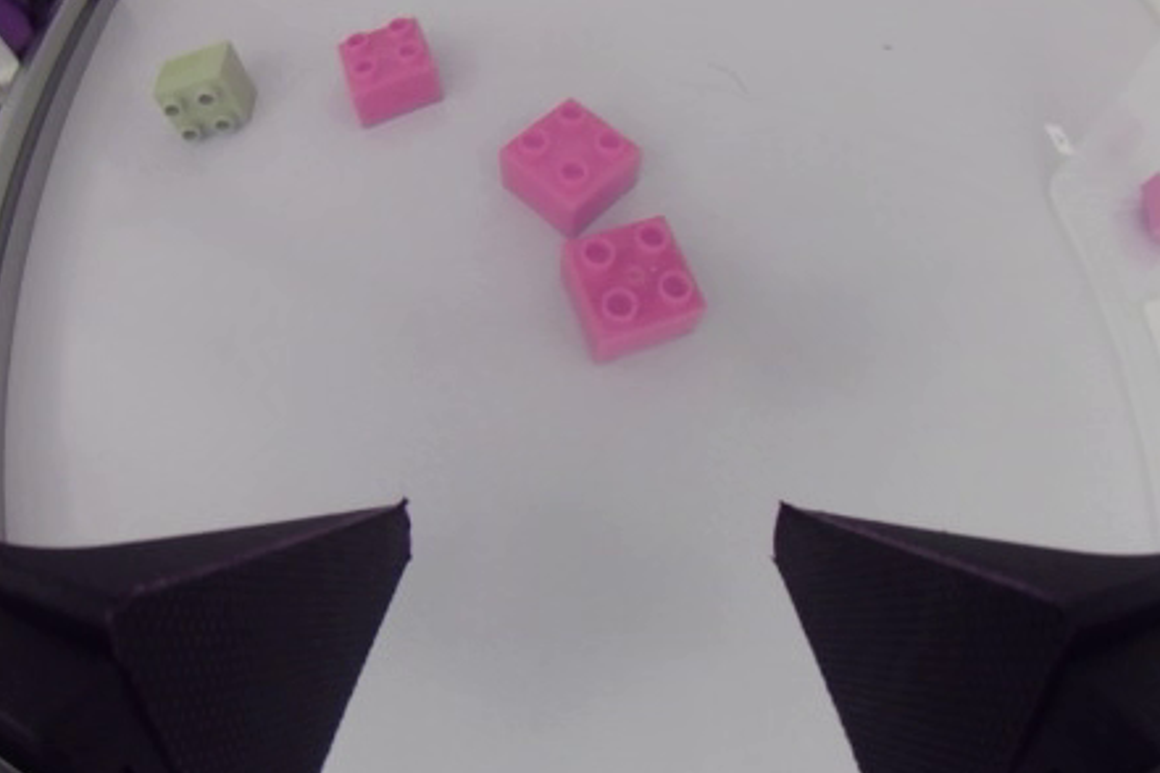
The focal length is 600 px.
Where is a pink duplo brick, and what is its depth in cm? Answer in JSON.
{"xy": [632, 287], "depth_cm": 16.2}
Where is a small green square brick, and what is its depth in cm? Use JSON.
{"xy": [206, 90], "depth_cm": 16.4}
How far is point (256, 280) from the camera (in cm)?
17.4
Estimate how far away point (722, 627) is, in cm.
15.4
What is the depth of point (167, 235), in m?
0.18
